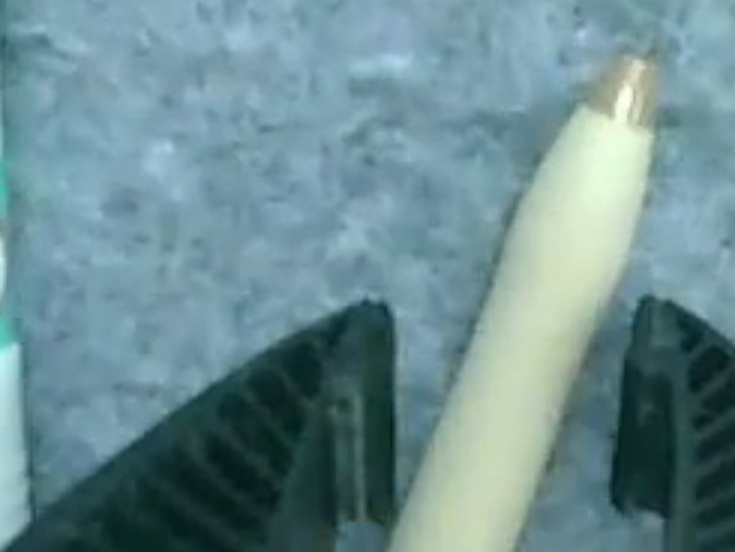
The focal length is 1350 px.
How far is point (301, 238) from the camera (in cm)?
13.1
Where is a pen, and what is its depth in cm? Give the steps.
Location: (571, 226)
Edges: (442, 418), (548, 458)
Size in the image = √((548 − 442)² + (458 − 418)²) = 113 px
Real size ≈ 1.0 cm
Distance from the camera = focal length × real size ÷ size in the image = 1350 × 1.0 ÷ 113 = 11.9 cm
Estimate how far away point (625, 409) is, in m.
0.119
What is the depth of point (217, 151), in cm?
13.1
